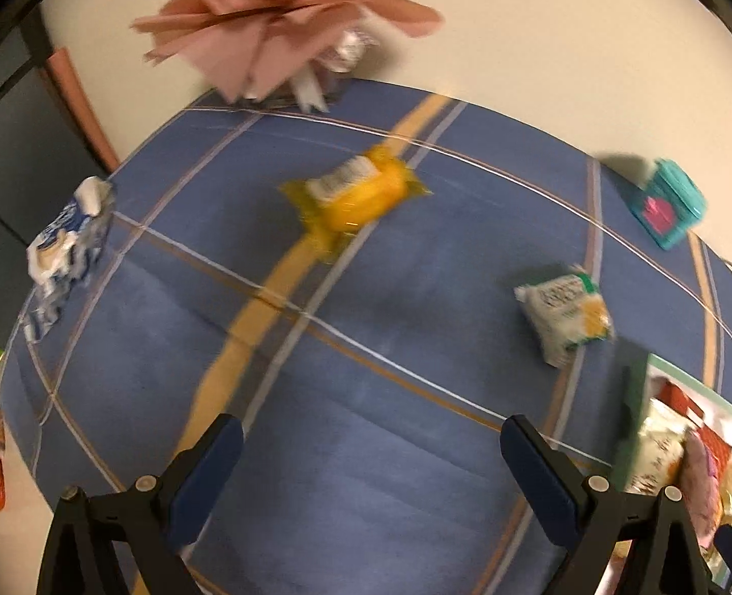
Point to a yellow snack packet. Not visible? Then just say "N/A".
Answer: column 353, row 196
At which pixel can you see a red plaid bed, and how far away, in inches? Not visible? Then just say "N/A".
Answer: N/A
